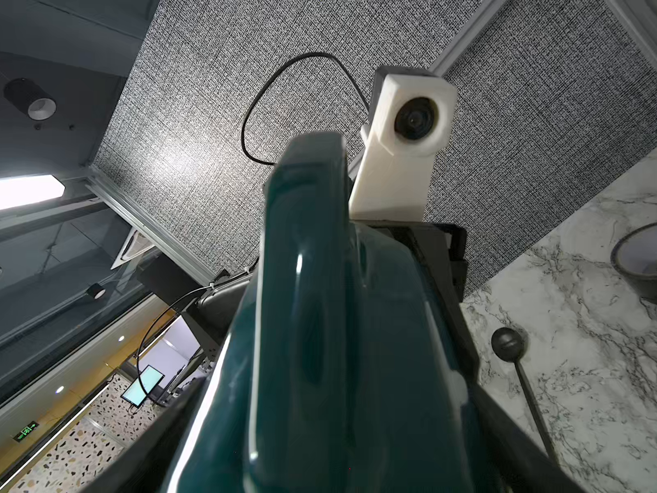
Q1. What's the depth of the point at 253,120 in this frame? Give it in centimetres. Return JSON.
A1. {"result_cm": 65.6}

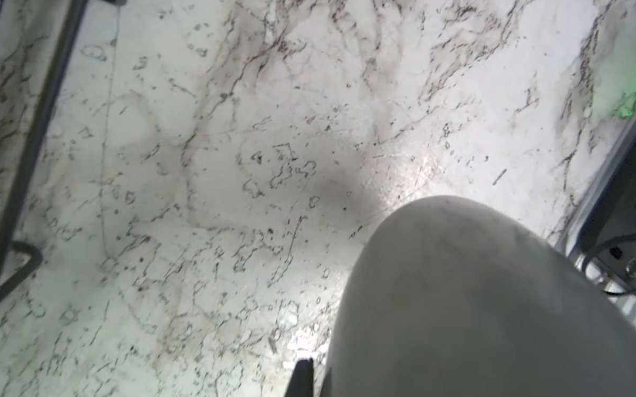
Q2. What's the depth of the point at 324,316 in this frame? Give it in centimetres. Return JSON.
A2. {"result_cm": 19.2}

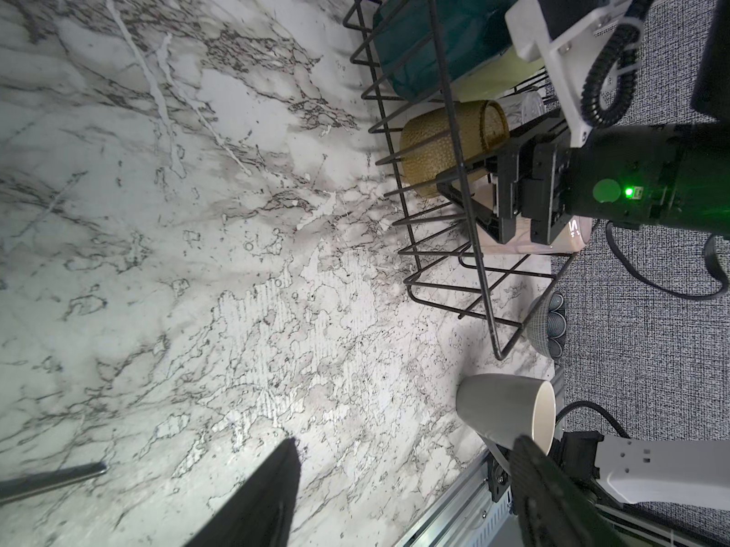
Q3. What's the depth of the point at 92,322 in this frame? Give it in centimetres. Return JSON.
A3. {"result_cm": 17.1}

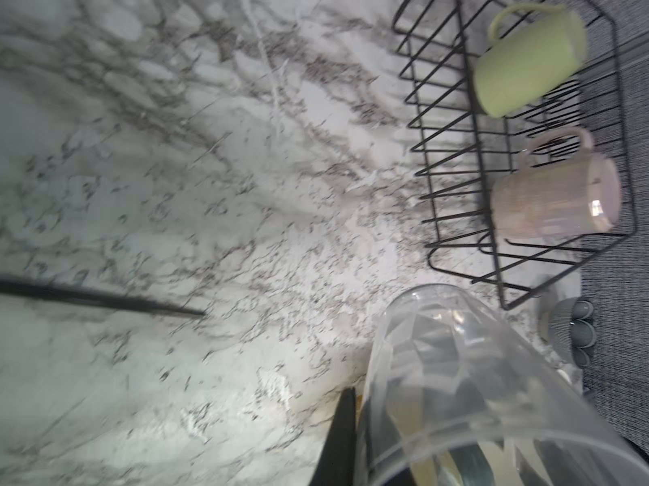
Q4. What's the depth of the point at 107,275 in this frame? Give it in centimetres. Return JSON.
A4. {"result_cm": 19.8}

